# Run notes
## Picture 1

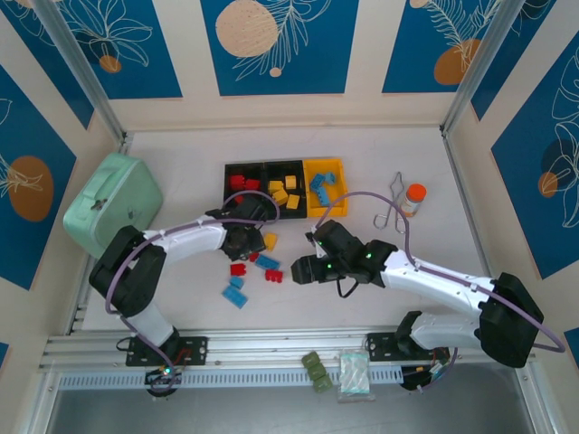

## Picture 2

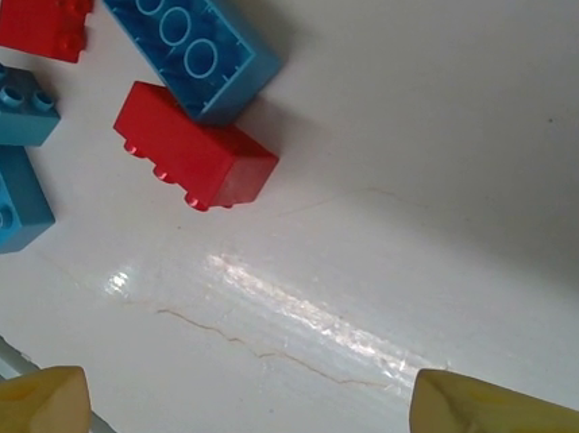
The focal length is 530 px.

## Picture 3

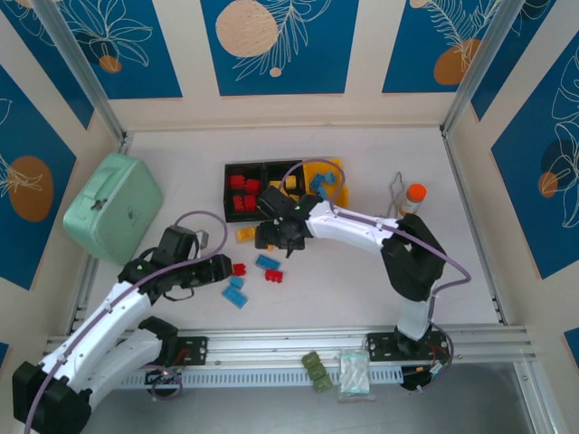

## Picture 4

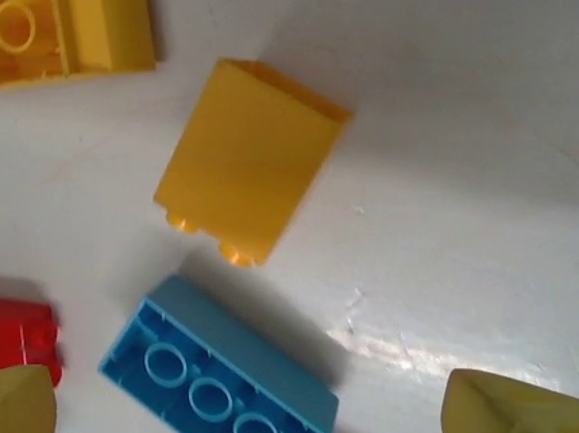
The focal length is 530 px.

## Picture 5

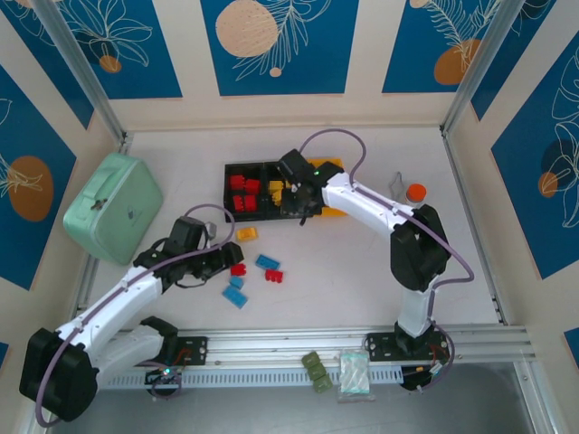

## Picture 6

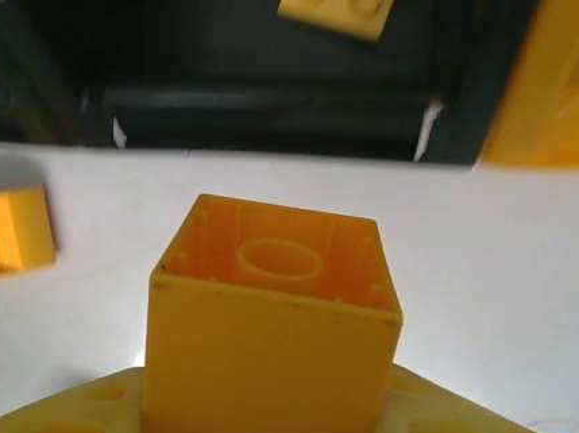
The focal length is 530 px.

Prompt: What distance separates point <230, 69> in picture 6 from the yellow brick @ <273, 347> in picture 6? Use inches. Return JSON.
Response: {"result_in": 5.3}

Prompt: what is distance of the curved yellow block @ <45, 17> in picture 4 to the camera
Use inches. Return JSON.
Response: {"result_in": 5.3}

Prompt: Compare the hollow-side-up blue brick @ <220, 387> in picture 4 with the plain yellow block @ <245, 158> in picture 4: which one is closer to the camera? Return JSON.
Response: {"result": "plain yellow block"}

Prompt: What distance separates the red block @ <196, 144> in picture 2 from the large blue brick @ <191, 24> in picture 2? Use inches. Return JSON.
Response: {"result_in": 1.7}

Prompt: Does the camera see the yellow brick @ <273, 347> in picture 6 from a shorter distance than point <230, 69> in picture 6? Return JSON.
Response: {"result": true}

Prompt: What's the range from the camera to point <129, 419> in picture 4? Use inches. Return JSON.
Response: {"result_in": 7.3}

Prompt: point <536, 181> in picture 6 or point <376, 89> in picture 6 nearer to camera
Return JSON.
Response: {"result": "point <376, 89> in picture 6"}

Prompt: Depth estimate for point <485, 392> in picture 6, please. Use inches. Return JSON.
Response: {"result_in": 7.7}

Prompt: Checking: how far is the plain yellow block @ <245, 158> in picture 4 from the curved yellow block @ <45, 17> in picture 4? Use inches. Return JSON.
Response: {"result_in": 2.8}

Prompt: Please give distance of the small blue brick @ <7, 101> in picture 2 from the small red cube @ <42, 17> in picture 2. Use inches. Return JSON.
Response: {"result_in": 1.5}

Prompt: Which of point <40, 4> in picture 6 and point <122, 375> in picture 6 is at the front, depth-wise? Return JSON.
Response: {"result": "point <122, 375> in picture 6"}

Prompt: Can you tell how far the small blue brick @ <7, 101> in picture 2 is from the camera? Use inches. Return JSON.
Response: {"result_in": 8.2}

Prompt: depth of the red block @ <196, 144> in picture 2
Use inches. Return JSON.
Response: {"result_in": 6.5}

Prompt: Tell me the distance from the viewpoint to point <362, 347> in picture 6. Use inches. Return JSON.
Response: {"result_in": 2.8}

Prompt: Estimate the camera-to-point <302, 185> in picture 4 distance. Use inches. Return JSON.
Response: {"result_in": 4.7}

